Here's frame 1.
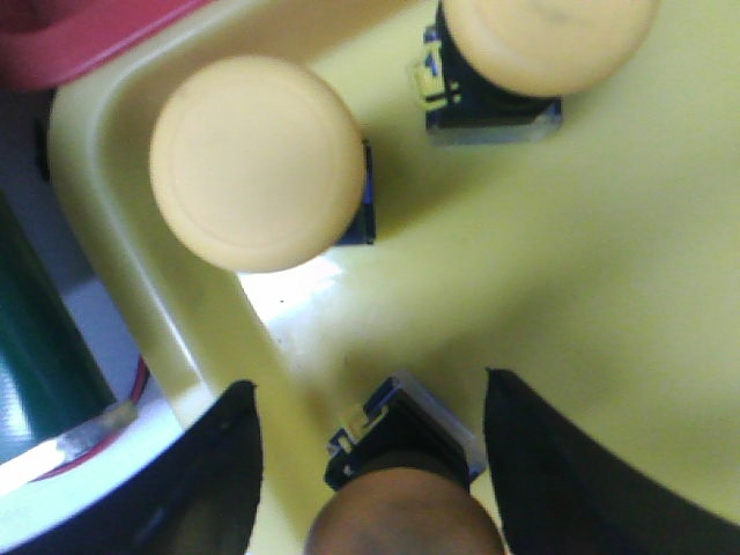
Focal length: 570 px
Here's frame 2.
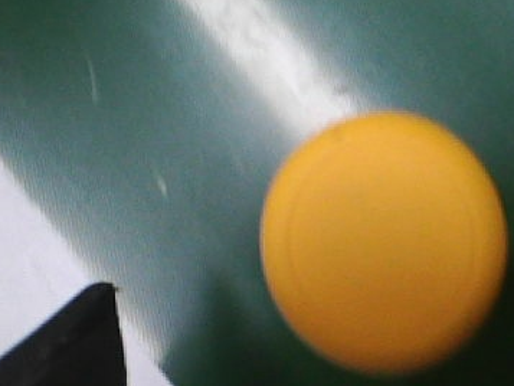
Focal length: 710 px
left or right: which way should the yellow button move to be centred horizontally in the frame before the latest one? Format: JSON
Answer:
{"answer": "right"}
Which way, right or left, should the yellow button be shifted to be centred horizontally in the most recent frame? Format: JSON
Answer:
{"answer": "left"}
